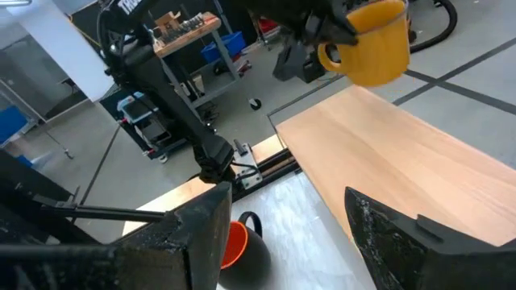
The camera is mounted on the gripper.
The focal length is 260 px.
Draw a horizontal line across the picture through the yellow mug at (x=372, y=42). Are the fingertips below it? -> Yes.
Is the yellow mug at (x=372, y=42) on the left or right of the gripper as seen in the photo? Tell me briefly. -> Hmm, right.
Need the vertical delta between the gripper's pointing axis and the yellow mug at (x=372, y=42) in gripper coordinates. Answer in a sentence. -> Move 6.5 cm up.
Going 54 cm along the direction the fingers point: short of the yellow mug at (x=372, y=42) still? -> No
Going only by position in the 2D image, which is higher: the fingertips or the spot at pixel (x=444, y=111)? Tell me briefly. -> The spot at pixel (x=444, y=111) is higher in the 2D image.
